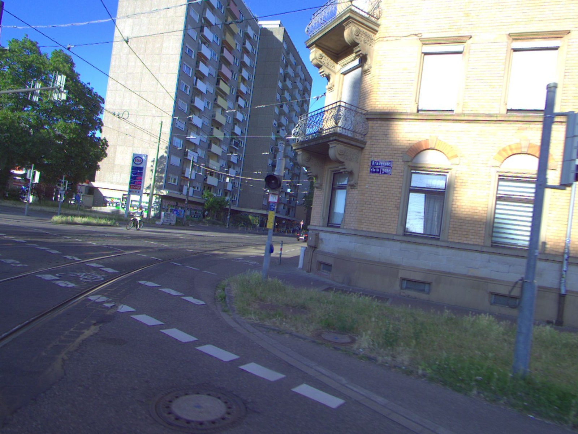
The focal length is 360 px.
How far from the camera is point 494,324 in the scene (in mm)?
7243

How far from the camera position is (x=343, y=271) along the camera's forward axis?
1098 cm

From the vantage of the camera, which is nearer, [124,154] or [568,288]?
[568,288]

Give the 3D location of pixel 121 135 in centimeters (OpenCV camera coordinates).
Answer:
(-2591, -1211, 5652)

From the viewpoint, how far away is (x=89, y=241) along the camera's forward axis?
1513 centimetres

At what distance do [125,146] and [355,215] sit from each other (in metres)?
53.7

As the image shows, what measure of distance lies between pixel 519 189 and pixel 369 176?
412cm

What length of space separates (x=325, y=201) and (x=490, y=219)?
5224 mm

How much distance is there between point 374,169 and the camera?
10749 millimetres

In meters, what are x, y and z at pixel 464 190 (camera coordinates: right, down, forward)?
(4.89, -0.72, 9.79)

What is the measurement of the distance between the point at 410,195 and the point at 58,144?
137ft

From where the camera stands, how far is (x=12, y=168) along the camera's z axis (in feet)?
119

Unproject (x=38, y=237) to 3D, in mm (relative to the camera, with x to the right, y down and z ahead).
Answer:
(-9691, 760, 14195)

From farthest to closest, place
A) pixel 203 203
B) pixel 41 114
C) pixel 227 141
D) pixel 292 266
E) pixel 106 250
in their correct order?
pixel 227 141 > pixel 203 203 > pixel 41 114 > pixel 292 266 > pixel 106 250

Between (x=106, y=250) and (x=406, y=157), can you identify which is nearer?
(x=406, y=157)

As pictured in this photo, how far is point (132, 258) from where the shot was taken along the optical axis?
1149cm

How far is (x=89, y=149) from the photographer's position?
123ft

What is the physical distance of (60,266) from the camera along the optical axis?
8509 millimetres

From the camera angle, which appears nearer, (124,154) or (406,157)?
(406,157)

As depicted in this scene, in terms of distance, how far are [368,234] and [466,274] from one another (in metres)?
2.89

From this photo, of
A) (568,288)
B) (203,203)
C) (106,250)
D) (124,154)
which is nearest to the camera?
(568,288)

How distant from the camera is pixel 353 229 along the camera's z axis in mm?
10929

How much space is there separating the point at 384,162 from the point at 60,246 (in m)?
10.8
